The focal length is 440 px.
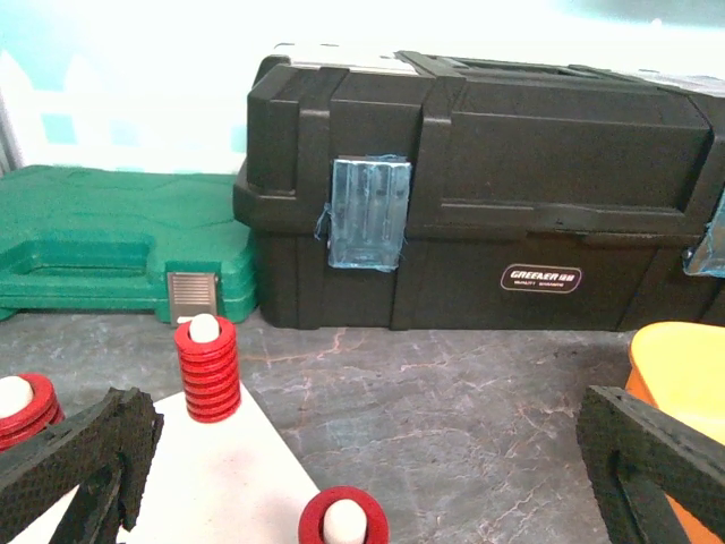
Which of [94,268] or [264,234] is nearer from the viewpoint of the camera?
[264,234]

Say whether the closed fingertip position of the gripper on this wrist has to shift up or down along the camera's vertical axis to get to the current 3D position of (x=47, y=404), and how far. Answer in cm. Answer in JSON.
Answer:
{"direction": "down", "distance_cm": 2.0}

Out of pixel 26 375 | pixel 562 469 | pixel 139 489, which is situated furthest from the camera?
pixel 562 469

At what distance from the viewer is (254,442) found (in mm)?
235

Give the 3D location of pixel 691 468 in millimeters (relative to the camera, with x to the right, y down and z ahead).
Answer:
(46, 28, 63)

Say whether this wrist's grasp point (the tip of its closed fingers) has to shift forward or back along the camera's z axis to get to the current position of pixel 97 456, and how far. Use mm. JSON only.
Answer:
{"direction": "back", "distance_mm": 18}

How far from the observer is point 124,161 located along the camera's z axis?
1.515 feet

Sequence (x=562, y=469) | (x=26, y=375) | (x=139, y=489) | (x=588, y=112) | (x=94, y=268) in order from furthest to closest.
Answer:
(x=94, y=268)
(x=588, y=112)
(x=562, y=469)
(x=26, y=375)
(x=139, y=489)

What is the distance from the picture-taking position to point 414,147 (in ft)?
0.907

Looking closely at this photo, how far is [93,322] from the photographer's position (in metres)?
0.325

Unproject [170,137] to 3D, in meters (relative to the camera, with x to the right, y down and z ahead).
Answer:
(-0.207, -0.145, 0.457)

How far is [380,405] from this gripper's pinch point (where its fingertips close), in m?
0.190

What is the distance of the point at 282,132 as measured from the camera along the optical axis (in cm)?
26.4

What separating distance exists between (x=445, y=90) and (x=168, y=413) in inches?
10.05

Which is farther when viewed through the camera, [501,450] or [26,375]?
[501,450]

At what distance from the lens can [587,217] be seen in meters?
0.307

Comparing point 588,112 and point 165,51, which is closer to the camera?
point 588,112

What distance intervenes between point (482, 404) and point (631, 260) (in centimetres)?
16.2

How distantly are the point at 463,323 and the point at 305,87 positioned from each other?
20.7cm

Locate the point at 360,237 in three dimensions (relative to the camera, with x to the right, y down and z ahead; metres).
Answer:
(-0.006, -0.026, 0.296)

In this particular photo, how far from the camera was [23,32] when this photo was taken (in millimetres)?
401

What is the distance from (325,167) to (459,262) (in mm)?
119

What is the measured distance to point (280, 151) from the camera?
27.0 cm

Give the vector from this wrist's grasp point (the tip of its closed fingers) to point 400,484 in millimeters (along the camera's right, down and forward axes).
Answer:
(16, 76, 138)

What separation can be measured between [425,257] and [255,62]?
274 millimetres

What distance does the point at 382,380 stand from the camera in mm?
299

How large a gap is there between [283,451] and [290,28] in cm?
38.1
